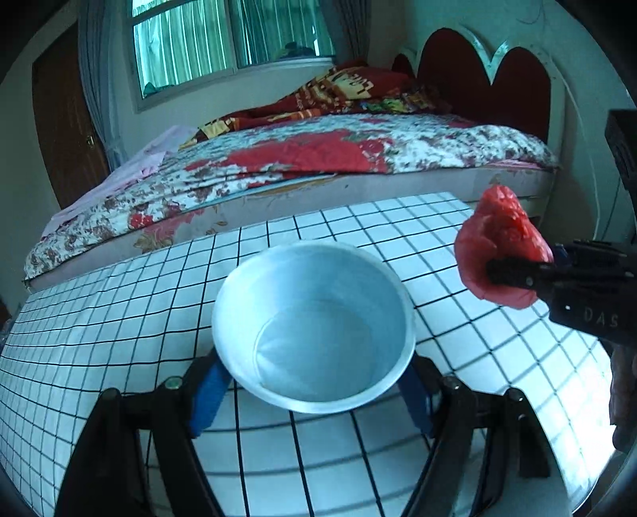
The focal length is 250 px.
<question>The checked table located at (119, 302) is how far from the camera (cm)?</question>
<answer>28.6cm</answer>
<question>What's the as-the-crow-flies distance from point (495, 272) to the red bag located at (497, 251) (cm)?</question>
<answer>1.3cm</answer>
<question>Which is farther from the spot the photo was taken from, the red bag located at (497, 251) or the floral cover located at (318, 159)?</question>
<answer>the floral cover</answer>
<question>If I'm looking through this camera, how far away is point (250, 232) (cm)?</question>
<answer>37.7cm</answer>
<question>Give the depth of point (495, 272) relative to the camera. (in cm)</question>
<answer>12.3cm</answer>
